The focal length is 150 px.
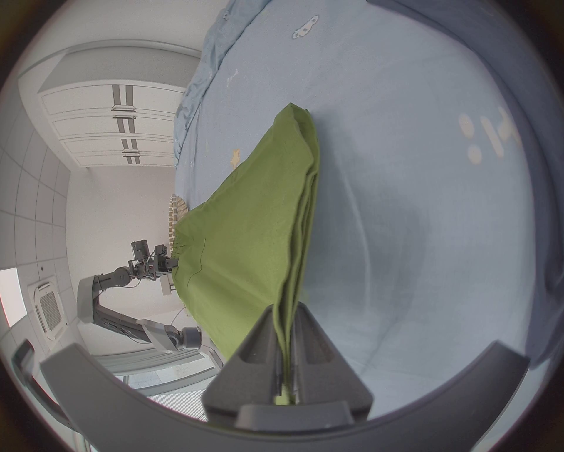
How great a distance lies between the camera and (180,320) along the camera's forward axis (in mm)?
2680

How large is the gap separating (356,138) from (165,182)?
288.7cm

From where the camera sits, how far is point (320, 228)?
13.1 centimetres

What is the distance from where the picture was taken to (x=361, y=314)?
0.104m

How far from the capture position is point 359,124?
3.78 inches

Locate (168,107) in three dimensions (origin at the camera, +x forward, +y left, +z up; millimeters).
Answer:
(946, 1010, 1063)

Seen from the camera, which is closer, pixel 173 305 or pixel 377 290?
pixel 377 290

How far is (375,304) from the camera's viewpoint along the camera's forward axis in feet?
0.314

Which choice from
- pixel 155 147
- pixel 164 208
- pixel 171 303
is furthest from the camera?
pixel 171 303

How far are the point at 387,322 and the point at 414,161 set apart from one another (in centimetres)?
11.4

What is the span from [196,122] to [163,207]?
7.706ft

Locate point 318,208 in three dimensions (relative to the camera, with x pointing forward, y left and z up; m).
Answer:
(0.131, -0.033, 0.016)

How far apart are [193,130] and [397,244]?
2.704ft

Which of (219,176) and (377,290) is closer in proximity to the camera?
(377,290)

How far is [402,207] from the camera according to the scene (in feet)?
0.268

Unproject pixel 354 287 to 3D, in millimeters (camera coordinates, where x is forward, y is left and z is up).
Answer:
(108, -58, -48)

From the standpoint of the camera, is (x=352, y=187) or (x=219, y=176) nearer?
(x=352, y=187)

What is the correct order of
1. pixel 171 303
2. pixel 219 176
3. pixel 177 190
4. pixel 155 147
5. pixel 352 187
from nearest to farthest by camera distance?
pixel 352 187, pixel 219 176, pixel 177 190, pixel 155 147, pixel 171 303

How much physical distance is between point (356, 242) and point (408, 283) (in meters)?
0.047

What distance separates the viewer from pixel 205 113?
1.384ft

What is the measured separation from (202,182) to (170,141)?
5.720 feet

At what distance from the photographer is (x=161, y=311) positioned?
2.498 meters

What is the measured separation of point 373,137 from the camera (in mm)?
90
